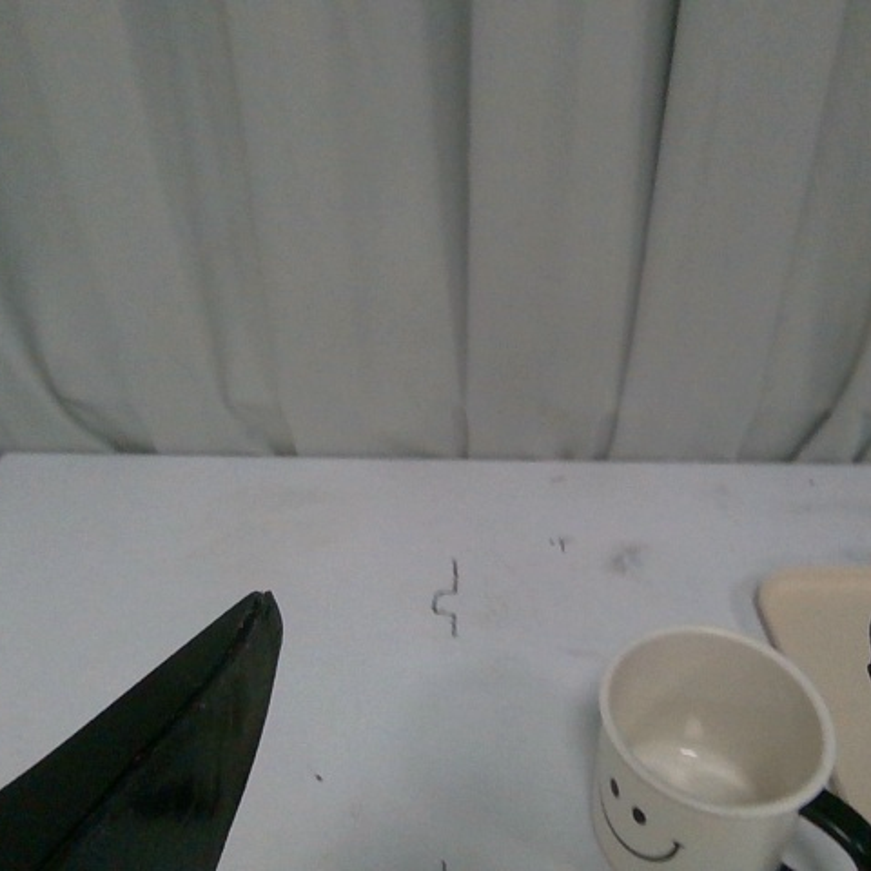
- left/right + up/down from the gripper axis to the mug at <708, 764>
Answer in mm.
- 102 millimeters to the right / 261 millimeters down.
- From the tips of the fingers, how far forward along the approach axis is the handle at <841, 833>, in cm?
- Approximately 8.3 centimeters.
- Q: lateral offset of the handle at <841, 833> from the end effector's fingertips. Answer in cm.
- 12.1 centimeters to the right.
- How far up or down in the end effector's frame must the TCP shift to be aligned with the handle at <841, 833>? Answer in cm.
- 19.2 centimeters down.
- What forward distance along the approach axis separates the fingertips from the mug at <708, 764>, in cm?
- Approximately 16.4 centimeters.
